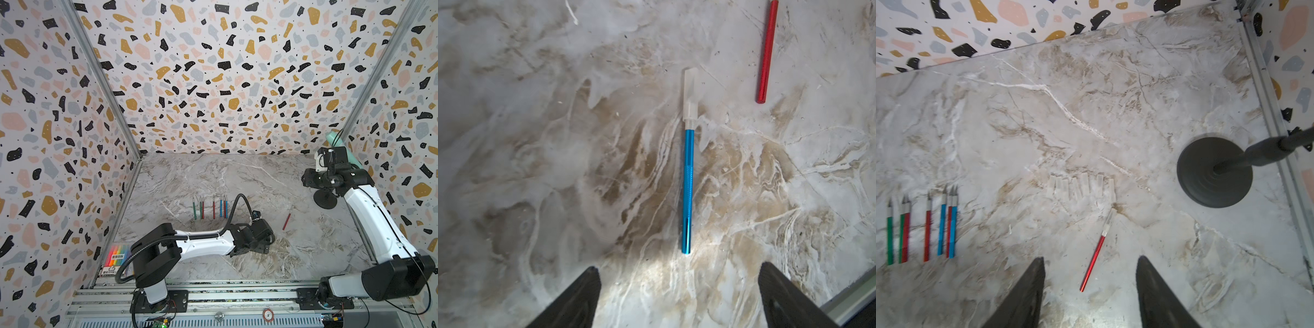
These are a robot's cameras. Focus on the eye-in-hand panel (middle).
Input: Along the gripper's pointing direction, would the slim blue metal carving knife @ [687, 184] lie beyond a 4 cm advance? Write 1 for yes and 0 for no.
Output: 1
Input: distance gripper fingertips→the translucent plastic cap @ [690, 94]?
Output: approx 0.129 m
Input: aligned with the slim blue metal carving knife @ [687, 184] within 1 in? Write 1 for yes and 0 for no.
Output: 1
